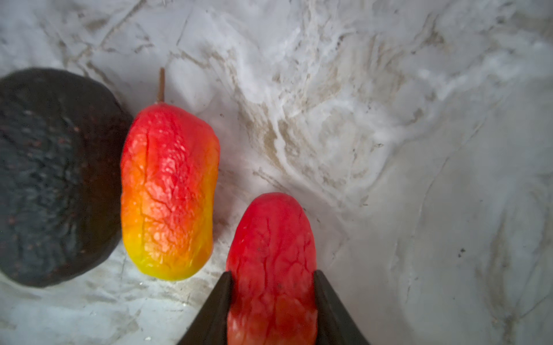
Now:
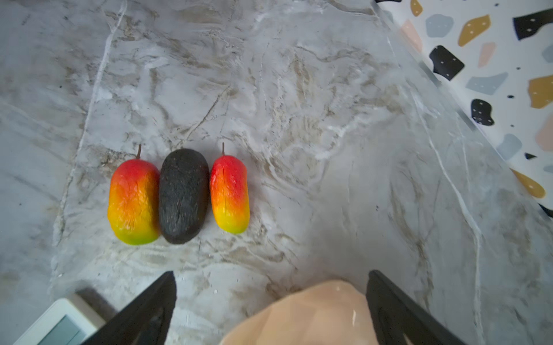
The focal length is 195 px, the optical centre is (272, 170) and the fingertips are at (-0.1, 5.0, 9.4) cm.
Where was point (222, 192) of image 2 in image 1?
[139, 202]
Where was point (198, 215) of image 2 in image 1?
[83, 243]
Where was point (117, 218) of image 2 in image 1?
out of view
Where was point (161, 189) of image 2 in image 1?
out of view
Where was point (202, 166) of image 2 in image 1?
[92, 129]
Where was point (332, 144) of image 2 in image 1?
[418, 113]
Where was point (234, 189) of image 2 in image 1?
[166, 199]
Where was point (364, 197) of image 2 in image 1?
[446, 230]
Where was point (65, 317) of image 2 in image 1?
out of view
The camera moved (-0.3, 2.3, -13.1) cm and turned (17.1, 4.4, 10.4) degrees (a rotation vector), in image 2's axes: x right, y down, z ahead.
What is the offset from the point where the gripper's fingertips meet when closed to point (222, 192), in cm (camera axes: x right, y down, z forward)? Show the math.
In image 1: (139, 202)
Lens distortion: small
Corrected for the turn = (139, 202) rotated by (-17.1, -4.4, -10.4) degrees = (112, 302)
Disparity in x = 112 − 222 = -110 px
Pixels from centre = 112 − 272 = -160 px
Depth = (focal length × move right − pixels from centre × move ahead) ÷ disparity = (195 × (-0.3) − (-160) × (-13.1)) ÷ (-110) = (-58.5 − 2096) ÷ (-110) = -2154.5 ÷ (-110) = 19.6 cm
Right of the camera = (x − centre x) × depth ÷ focal length = (222 − 272) × 19.6 ÷ 195 = -5.0 cm
Down from the camera = (y − centre y) × depth ÷ focal length = (192 − 170) × 19.6 ÷ 195 = 2.2 cm
From the fingertips = (right, down, depth) − fingertips = (-5.0, 2.2, 19.6) − (-0.1, 5.0, 9.4) = (-4.9, -2.8, 10.2) cm
Would the fingertips close on that exact spot? no
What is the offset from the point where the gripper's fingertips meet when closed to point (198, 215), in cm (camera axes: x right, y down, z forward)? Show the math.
In image 1: (83, 243)
Lens distortion: small
Corrected for the turn = (83, 243) rotated by (-17.1, -4.4, -10.4) degrees = (30, 382)
Disparity in x = 30 − 198 = -168 px
Pixels from centre = 30 − 272 = -242 px
Depth = (focal length × move right − pixels from centre × move ahead) ÷ disparity = (195 × (-0.3) − (-242) × (-13.1)) ÷ (-168) = (-58.5 − 3170.2) ÷ (-168) = -3228.7 ÷ (-168) = 19.2 cm
Right of the camera ≈ -7.3 cm
Down from the camera ≈ 4.2 cm
From the fingertips = (right, down, depth) − fingertips = (-7.3, 4.2, 19.2) − (-0.1, 5.0, 9.4) = (-7.2, -0.8, 9.8) cm
Would the fingertips close on that exact spot? no
